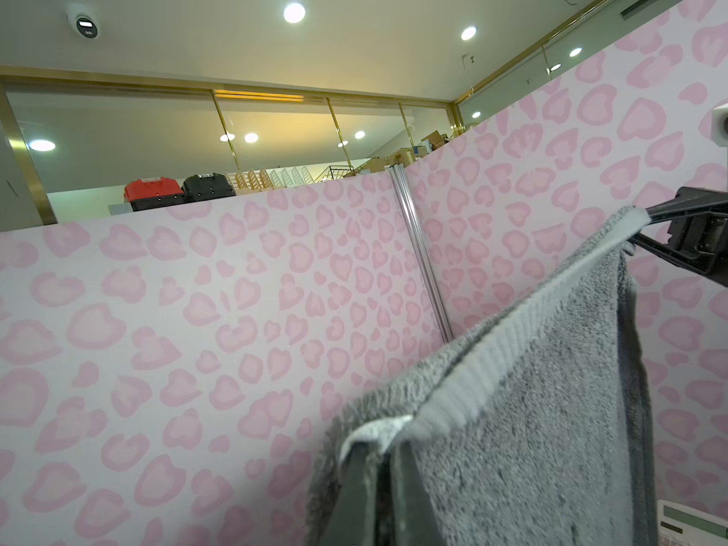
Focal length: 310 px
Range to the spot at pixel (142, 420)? 53.3 centimetres
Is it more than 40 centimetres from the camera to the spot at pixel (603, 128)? Yes
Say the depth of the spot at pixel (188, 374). 58.4 centimetres
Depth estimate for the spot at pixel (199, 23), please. 157.0 centimetres
